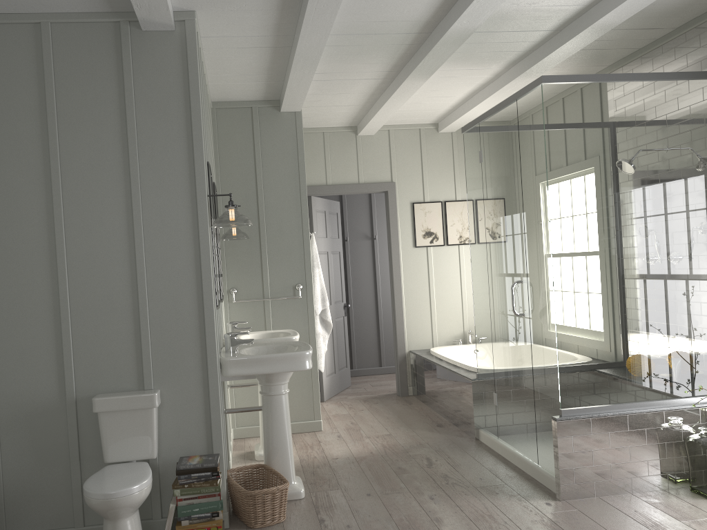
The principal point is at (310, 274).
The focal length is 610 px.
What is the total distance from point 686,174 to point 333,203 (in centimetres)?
378

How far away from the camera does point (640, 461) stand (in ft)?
11.2

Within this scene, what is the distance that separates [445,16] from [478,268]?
5.87 feet

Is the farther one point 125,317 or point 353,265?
point 353,265

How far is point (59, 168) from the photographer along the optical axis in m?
3.18

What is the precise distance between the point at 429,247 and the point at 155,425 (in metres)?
3.87

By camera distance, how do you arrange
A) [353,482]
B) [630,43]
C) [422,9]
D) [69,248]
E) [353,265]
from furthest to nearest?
[353,265] → [630,43] → [353,482] → [422,9] → [69,248]

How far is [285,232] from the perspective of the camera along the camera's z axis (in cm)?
509

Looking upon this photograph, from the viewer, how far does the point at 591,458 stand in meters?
3.39

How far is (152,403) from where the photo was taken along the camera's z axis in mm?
3121

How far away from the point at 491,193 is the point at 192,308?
7.19ft

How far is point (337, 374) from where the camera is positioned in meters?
6.57

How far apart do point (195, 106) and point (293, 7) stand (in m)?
0.75

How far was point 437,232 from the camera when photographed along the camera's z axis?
6.29 m

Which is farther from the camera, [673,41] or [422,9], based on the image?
[673,41]

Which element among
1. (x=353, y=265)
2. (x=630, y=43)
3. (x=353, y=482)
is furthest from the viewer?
(x=353, y=265)

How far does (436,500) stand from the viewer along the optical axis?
11.5ft

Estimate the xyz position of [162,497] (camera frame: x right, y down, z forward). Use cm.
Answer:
(-79, 119, 325)

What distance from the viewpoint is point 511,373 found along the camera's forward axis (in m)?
4.01

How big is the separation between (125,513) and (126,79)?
7.12ft

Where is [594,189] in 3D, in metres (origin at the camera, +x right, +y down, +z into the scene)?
(1.60, -0.48, 3.43)

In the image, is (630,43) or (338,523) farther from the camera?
(630,43)

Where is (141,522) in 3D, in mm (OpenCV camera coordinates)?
(-895, 1314, 3228)
